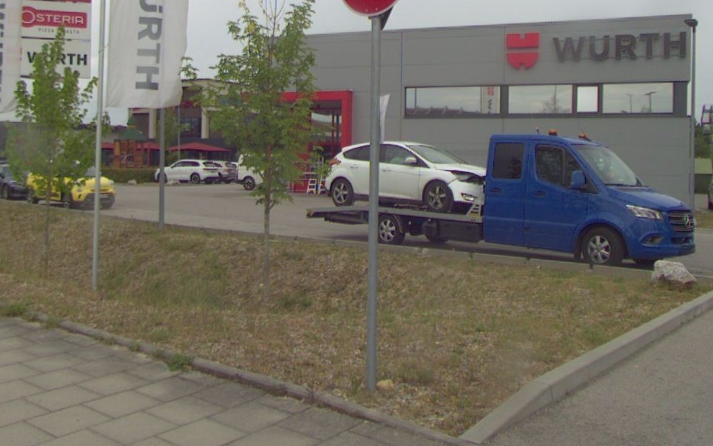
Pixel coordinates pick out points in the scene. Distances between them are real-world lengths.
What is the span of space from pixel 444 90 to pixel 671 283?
1972cm

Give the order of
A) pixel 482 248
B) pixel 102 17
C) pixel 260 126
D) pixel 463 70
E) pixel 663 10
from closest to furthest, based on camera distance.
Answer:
pixel 260 126 → pixel 102 17 → pixel 482 248 → pixel 663 10 → pixel 463 70

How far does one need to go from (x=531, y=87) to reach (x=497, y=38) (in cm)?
215

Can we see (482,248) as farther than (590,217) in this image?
Yes

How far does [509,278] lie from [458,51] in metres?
19.1

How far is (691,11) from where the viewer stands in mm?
26183

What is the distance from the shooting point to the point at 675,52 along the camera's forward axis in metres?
26.4

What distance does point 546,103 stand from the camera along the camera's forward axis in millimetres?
28117

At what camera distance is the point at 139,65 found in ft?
42.2

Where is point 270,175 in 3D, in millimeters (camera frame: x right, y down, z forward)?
(-1418, -750, 12207)

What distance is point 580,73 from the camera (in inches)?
1087

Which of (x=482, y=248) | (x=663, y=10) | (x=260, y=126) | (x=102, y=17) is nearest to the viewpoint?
(x=260, y=126)

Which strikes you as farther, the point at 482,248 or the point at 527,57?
the point at 527,57

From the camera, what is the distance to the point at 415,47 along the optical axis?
29.4 m

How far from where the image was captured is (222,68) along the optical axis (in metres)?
10.3

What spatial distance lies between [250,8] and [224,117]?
1.70m

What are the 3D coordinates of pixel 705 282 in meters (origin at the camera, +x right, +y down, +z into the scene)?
(4.95, 0.79, 11.36)

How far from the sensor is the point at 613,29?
88.6 ft

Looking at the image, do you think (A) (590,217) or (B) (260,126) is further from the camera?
(A) (590,217)

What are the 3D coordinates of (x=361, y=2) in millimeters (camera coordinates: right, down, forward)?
(31, -1373, 4761)

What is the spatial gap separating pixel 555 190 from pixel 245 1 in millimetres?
6243

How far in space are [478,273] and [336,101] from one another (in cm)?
2212

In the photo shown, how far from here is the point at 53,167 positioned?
49.5 feet
